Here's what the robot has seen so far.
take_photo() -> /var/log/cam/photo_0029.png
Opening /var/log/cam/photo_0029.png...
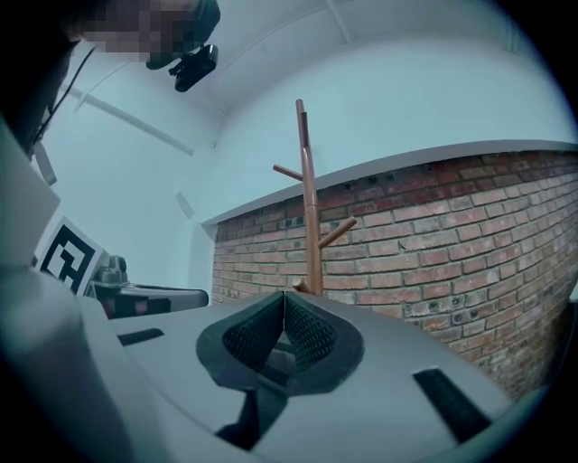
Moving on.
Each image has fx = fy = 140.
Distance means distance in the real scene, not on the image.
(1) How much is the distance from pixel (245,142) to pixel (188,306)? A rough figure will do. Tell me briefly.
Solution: roughly 110 centimetres
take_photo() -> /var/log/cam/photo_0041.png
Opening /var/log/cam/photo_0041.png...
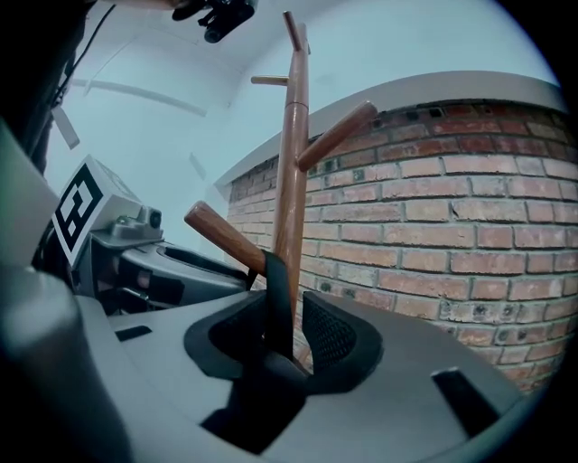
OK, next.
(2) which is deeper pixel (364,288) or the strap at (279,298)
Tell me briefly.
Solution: Pixel (364,288) is further.
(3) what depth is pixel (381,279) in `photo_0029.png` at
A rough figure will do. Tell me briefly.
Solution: That's 42 centimetres.
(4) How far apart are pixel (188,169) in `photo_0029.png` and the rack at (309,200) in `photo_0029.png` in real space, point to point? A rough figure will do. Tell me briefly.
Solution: About 131 centimetres apart.
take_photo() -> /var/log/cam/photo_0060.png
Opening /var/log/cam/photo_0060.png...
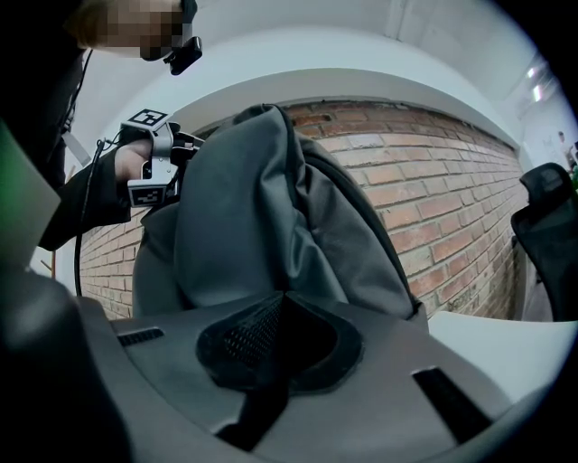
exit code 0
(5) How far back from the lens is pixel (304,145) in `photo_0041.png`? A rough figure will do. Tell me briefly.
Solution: Close to 13 centimetres.
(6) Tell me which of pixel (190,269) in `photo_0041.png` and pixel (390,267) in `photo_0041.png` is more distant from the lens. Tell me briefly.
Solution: Pixel (390,267) in `photo_0041.png` lies farther out.
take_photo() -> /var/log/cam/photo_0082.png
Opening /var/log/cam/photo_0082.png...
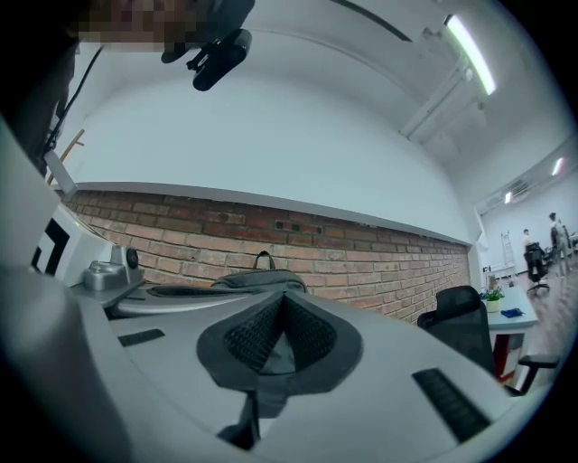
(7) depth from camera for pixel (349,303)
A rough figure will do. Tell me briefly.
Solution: Pixel (349,303) sits about 56 centimetres away.
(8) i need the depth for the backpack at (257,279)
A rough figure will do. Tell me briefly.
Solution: Maybe 37 centimetres.
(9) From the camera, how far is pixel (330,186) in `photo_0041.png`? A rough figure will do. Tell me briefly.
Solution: Around 44 centimetres.
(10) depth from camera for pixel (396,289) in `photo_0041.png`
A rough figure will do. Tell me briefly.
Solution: About 27 centimetres.
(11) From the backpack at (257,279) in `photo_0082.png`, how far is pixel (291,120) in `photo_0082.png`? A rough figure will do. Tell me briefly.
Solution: Just about 83 centimetres.
